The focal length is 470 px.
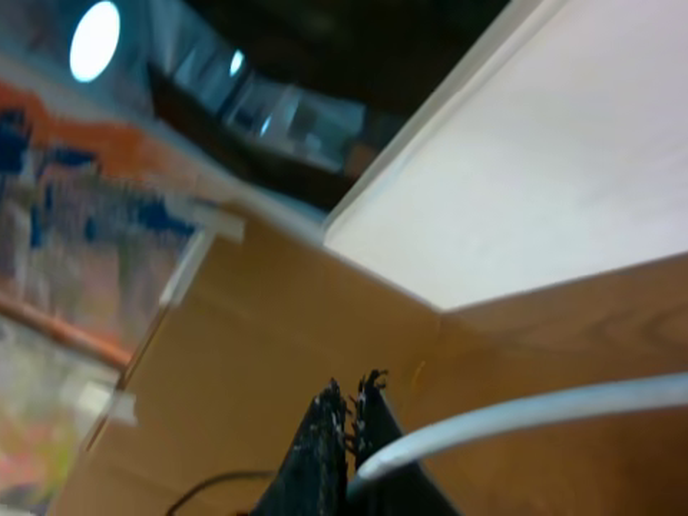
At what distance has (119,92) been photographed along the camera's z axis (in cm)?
100.4

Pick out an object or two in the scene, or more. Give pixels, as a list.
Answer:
- white cable (569, 406)

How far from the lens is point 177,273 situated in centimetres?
103.3

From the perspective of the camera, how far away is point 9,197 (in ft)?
3.18

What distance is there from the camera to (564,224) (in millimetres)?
652

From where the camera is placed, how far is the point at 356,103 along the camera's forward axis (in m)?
0.69

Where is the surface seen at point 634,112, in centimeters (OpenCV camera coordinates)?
(28.0, -14.0, 44.8)

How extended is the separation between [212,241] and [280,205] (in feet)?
0.61

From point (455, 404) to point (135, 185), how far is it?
0.84m

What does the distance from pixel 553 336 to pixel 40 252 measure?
101.0cm

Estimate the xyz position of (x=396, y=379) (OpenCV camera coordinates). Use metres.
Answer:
(0.126, 0.292, 1.127)

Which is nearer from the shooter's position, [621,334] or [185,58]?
[621,334]

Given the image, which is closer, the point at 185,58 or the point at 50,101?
the point at 185,58

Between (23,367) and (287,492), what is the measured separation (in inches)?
42.27

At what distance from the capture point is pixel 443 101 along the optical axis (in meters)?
0.57

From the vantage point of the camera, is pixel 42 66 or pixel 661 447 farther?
pixel 42 66

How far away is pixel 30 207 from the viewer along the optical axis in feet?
3.21

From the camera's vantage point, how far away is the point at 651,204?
547 millimetres
